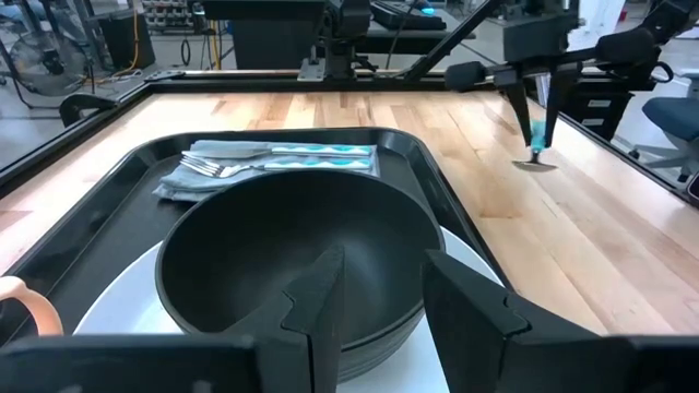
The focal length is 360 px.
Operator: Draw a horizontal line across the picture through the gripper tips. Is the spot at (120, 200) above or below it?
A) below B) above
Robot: B)
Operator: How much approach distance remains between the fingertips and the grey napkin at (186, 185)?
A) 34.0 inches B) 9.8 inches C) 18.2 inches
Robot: B)
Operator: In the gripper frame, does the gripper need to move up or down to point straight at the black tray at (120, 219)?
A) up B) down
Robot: B)
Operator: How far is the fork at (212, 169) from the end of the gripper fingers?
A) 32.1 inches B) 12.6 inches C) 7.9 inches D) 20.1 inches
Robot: B)
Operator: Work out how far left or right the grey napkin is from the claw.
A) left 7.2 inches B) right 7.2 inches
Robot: A)
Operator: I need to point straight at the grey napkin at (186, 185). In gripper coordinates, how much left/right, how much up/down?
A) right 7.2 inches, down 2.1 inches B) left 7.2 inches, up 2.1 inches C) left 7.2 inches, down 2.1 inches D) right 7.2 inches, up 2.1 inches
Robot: C)
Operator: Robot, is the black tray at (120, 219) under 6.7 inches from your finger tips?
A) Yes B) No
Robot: B)
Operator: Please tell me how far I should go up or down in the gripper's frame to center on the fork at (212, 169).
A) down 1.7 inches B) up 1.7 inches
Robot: A)
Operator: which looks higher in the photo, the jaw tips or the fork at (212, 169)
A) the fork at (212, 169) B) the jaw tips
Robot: A)
